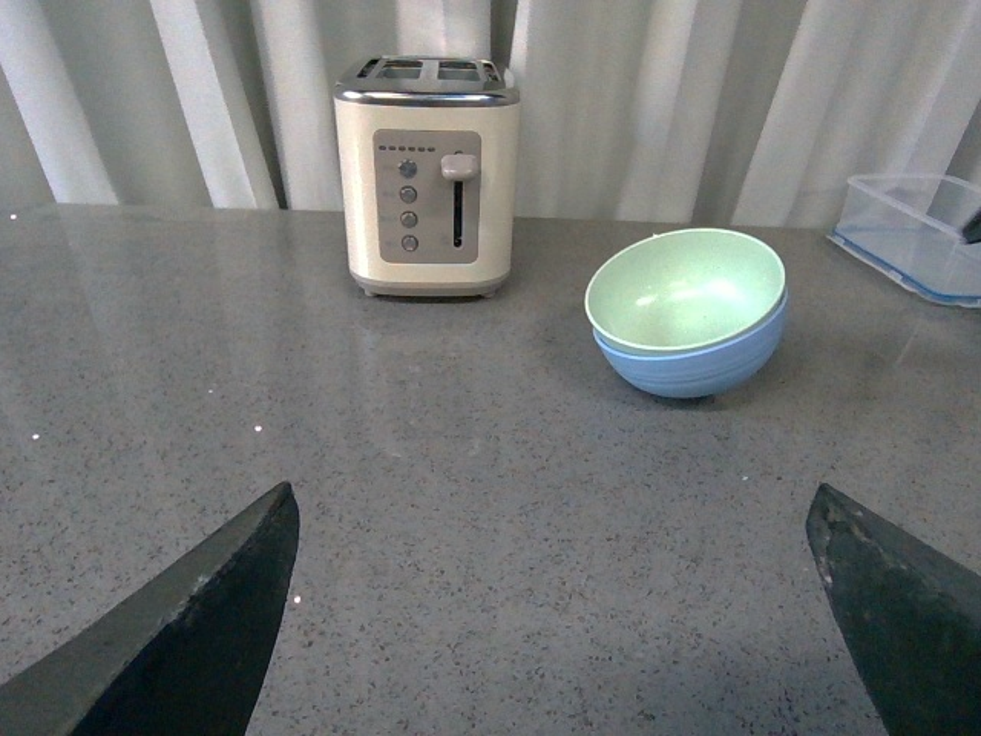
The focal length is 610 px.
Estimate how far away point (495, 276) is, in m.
0.55
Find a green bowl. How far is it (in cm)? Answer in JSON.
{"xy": [682, 290], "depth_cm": 48.6}
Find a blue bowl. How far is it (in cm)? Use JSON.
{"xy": [707, 371], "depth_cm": 40.0}
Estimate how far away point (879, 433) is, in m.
0.42
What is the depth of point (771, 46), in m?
0.69
